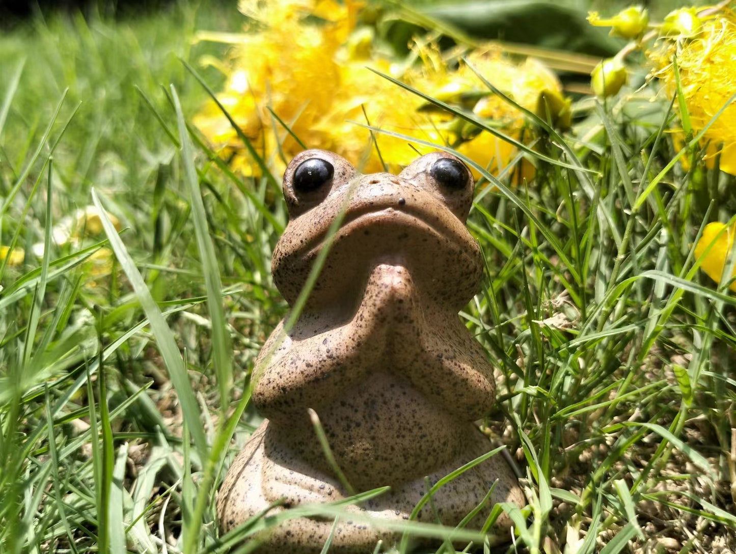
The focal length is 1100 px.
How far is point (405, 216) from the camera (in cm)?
25.7
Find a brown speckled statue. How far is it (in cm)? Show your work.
Location: (373, 359)
Edges: (350, 550), (391, 176)
Span in pixels = √((391 − 350)² + (550 − 176)²) = 376 px
True span ≈ 9.0 cm
Depth = focal length × true span / span in pixels = 1100 × 9.0 / 376 = 26.3 cm
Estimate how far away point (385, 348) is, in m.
0.26
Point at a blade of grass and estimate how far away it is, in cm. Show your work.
Location: (208, 266)
Edges: (173, 87), (226, 410)
Span in pixels = √((226 − 173)² + (410 − 87)²) = 327 px
True span ≈ 6.6 cm
Depth = focal length × true span / span in pixels = 1100 × 6.6 / 327 = 22.2 cm
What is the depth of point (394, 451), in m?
0.26
